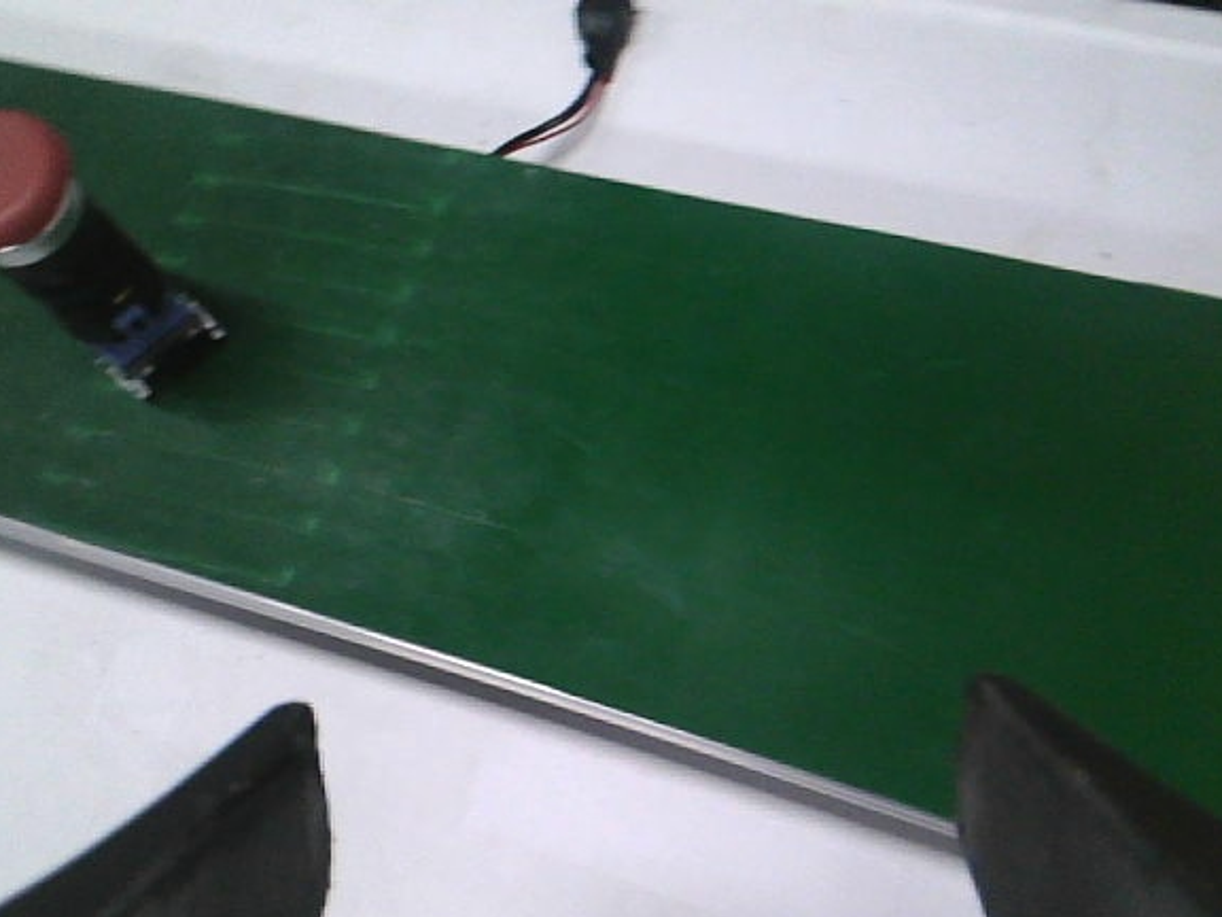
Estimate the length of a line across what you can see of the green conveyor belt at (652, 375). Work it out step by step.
True span ≈ 14.1 cm
Opposite edges: (590, 696), (687, 200)
Span in pixels = √((687 - 590)² + (696 - 200)²) = 505 px
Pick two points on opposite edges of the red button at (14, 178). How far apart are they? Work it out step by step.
True span ≈ 3.1 cm
Opposite edges: (14, 111), (14, 245)
Span in pixels = 245 - 111 = 134 px
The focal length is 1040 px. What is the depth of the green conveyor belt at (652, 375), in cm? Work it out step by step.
Distance from the camera = focal length · true span / span in pixels = 1040 · 14.1 / 505 = 29.0 cm
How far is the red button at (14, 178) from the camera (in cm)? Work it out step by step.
Distance from the camera = focal length · true span / span in pixels = 1040 · 3.1 / 134 = 24.1 cm
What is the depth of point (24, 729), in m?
0.327
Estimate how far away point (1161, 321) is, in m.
0.271
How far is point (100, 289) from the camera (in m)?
0.256
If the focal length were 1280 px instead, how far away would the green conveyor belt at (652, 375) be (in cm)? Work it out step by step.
Distance from the camera = focal length · true span / span in pixels = 1280 · 14.1 / 505 = 35.7 cm
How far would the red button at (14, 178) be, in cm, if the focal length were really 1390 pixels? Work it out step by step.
Distance from the camera = focal length · true span / span in pixels = 1390 · 3.1 / 134 = 32.2 cm
